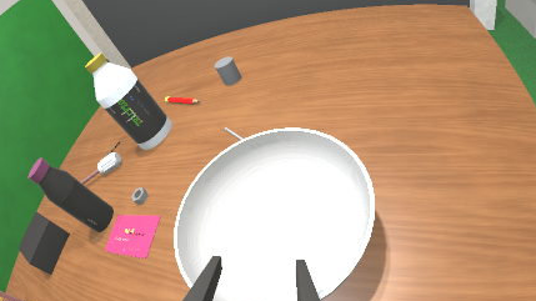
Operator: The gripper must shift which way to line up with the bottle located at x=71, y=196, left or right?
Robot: Left, as far as I can tell.
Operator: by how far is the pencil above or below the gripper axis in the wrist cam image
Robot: Nudge it 11 centimeters up.
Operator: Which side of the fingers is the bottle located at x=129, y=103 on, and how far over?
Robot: 19 centimeters to the left, more or less.
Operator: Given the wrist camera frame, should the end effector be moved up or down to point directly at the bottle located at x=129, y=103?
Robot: Move up in the image.
